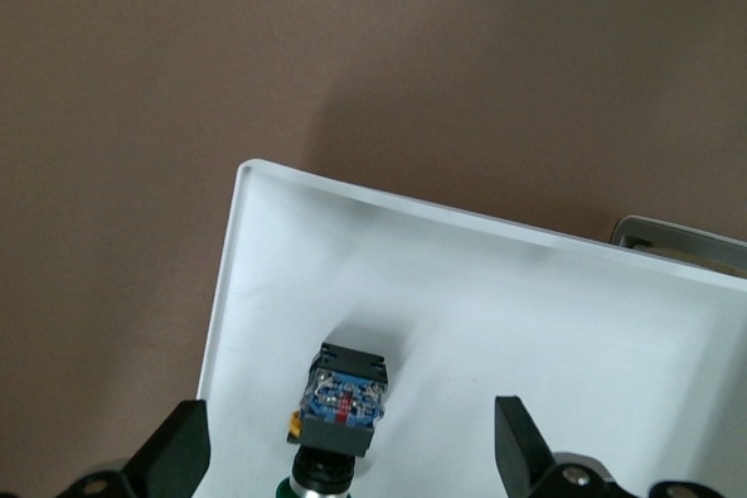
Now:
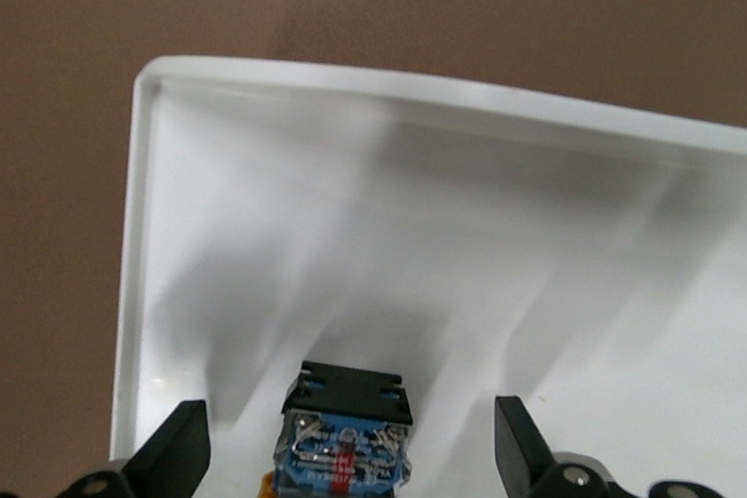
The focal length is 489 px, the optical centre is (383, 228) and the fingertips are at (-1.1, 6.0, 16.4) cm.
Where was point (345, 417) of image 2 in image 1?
[348, 375]
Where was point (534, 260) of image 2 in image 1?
[474, 291]
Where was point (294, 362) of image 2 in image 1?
[317, 342]
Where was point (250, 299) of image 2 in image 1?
[294, 302]
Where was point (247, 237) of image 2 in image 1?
[297, 266]
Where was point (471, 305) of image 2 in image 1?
[432, 317]
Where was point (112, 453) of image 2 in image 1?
[199, 391]
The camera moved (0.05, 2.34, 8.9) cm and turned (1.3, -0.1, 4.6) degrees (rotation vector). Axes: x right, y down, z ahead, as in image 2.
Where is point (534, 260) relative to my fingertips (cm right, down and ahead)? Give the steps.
Match in image 1: (474, 291)
Lens distortion: small
Without the rotation = (474, 291) rotated by (-1.3, 0.1, -4.6) degrees = (480, 295)
Shift in x = 480 - 534 = -54 px
Pixels from centre = 480 - 383 = 97 px
Depth = (focal length · move right - pixels from centre · move ahead) / shift = (489 · 0.05 - 97 · 8.9) / (-54) = (24.45 - 863.3) / (-54) = -838.85 / (-54) = 15.5 cm
Right of the camera = (x - centre x) · depth / focal length = (534 - 383) · 15.5 / 489 = 4.8 cm
Down from the camera = (y - centre y) · depth / focal length = (260 - 228) · 15.5 / 489 = 1.0 cm
From the fingertips = (right, down, depth) - fingertips = (4.8, 1.0, 15.5) - (-1.1, 6.0, 16.4) = (5.9, -5.0, -0.9) cm
Would the fingertips close on that exact spot? no
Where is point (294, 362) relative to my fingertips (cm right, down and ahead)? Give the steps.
Match in image 1: (317, 342)
Lens distortion: small
Without the rotation = (317, 342) rotated by (-1.3, 0.1, -4.6) degrees = (327, 359)
Shift in x = 327 - 294 = 33 px
Pixels from centre = 327 - 383 = -56 px
Depth = (focal length · move right - pixels from centre · move ahead) / shift = (489 · 0.05 - (-56) · 8.9) / 33 = (24.45 - (-498.4)) / 33 = 522.85 / 33 = 15.8 cm
Right of the camera = (x - centre x) · depth / focal length = (294 - 383) · 15.8 / 489 = -2.9 cm
Down from the camera = (y - centre y) · depth / focal length = (362 - 228) · 15.8 / 489 = 4.3 cm
From the fingertips = (right, down, depth) - fingertips = (-2.9, 4.3, 15.8) - (-1.1, 6.0, 16.4) = (-1.8, -1.7, -0.6) cm
Would the fingertips close on that exact spot? maybe
